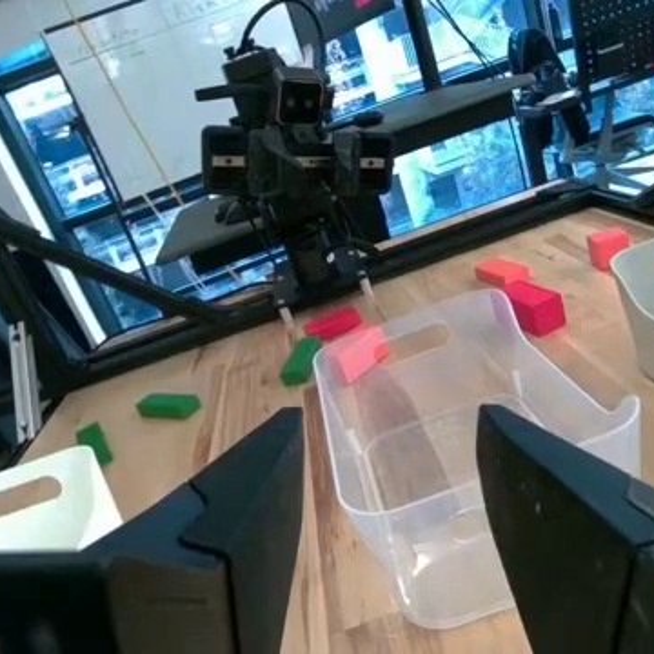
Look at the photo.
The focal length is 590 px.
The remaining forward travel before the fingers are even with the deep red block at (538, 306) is 37.1 centimetres.
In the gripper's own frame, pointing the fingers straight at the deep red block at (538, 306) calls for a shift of 15.3 centimetres right and 9.9 centimetres down.
